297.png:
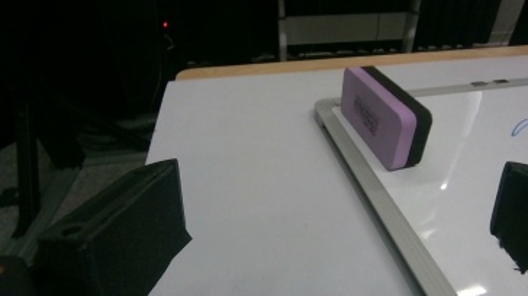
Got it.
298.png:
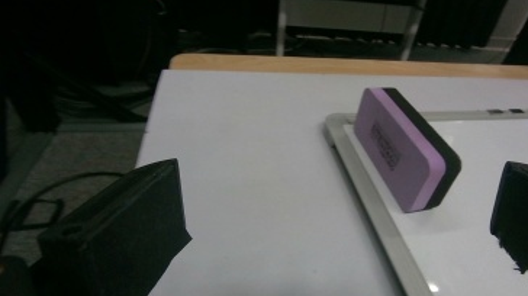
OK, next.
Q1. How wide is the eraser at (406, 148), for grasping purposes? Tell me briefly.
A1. That'd be about 0.055m.

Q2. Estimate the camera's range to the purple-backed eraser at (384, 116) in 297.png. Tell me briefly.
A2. Around 0.250m.

